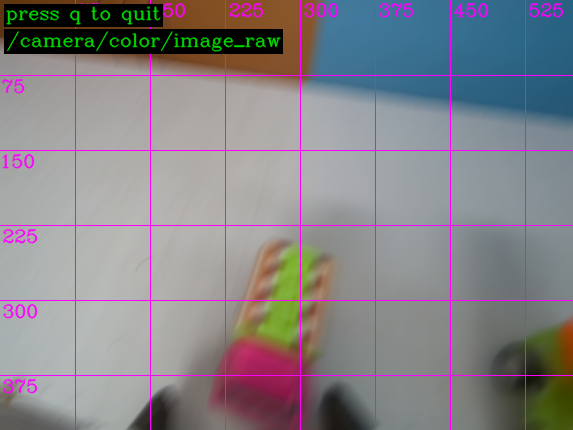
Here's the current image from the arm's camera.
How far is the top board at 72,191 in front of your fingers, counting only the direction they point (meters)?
0.083
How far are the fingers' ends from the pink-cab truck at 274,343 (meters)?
0.030
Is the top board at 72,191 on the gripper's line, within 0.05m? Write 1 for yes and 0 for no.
0
